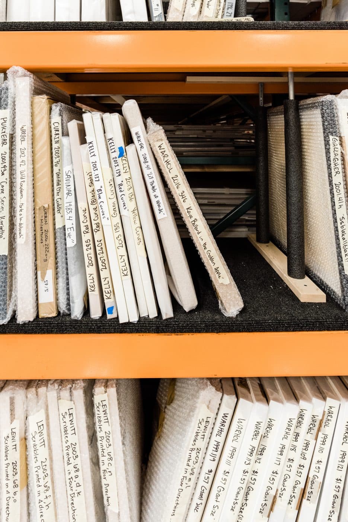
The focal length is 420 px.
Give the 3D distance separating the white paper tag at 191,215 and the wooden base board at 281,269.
Around 372 mm.
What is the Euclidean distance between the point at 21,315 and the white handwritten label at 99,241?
Around 248 mm.
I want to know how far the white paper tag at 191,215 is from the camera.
Around 949 mm.
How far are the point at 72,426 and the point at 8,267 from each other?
Around 420 mm.
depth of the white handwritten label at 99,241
Around 952 mm.
